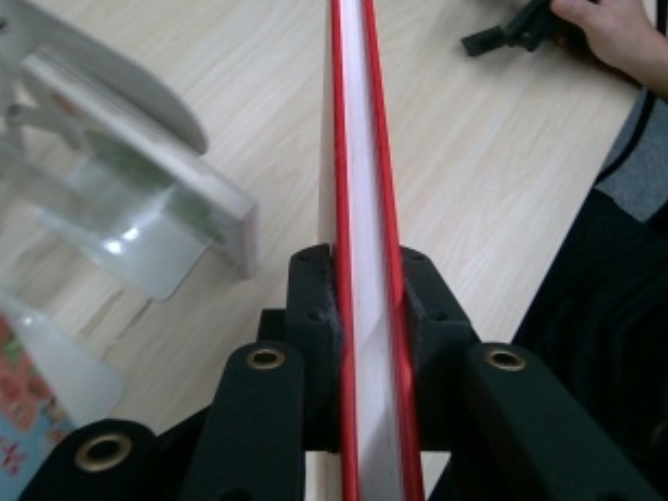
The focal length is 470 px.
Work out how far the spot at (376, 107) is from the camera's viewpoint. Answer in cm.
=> About 11.7cm
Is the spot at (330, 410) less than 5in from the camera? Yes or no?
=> Yes
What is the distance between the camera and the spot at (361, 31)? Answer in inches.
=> About 5.5in
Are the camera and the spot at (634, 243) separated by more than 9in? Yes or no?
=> Yes
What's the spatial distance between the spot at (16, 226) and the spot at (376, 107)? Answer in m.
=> About 0.375m
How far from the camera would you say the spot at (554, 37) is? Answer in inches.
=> About 20.4in
